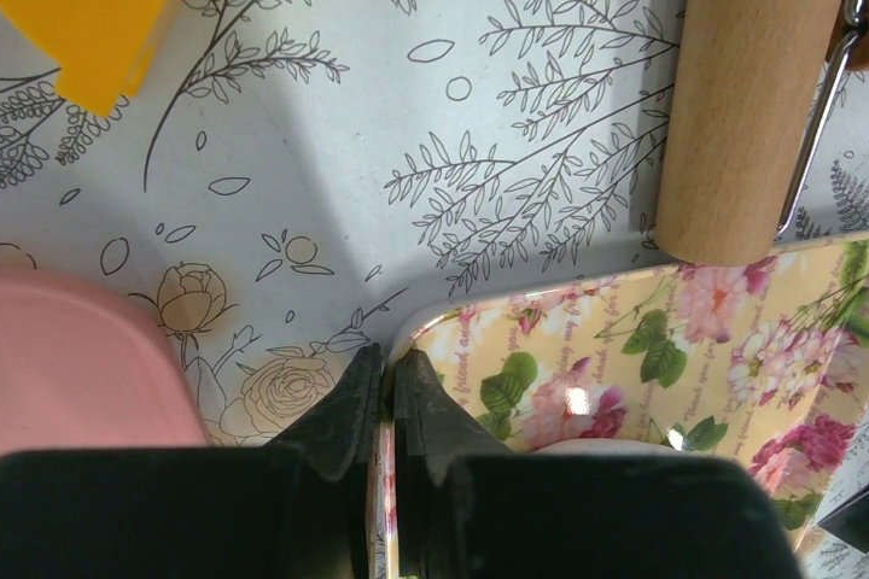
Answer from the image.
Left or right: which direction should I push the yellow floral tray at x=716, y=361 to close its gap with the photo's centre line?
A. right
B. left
B

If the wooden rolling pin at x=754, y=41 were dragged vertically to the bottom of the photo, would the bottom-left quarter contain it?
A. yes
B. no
B

